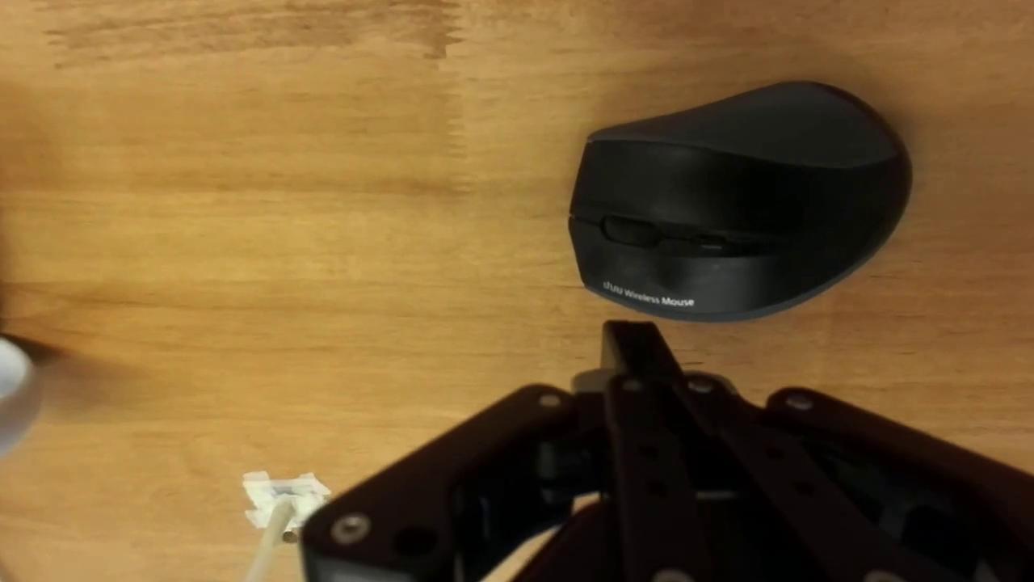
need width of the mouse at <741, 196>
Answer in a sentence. A grasp on the mouse at <741, 196> requires a jaw opening of about 6.5 cm.
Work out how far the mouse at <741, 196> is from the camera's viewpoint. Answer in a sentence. Relative to the camera, the mouse at <741, 196> sits at a depth of 16.7 cm.
